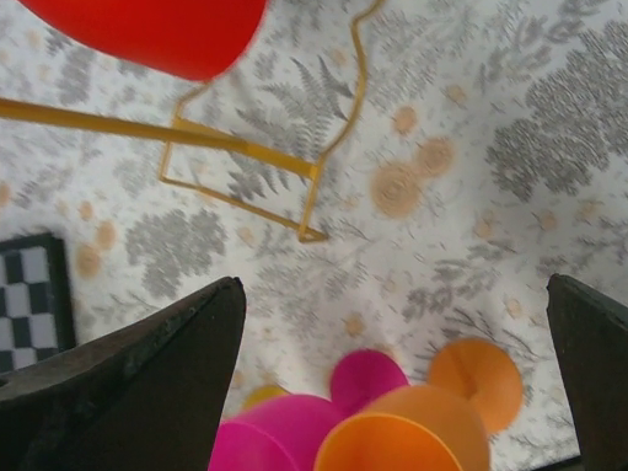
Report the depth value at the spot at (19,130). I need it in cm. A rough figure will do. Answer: Approximately 66 cm
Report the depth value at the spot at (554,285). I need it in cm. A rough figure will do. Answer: Approximately 14 cm
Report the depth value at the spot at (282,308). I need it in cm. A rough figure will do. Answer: Approximately 49 cm
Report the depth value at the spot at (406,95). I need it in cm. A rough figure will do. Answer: Approximately 41 cm
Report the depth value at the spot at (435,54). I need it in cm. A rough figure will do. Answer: Approximately 40 cm
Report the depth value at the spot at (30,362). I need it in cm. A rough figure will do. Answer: Approximately 64 cm
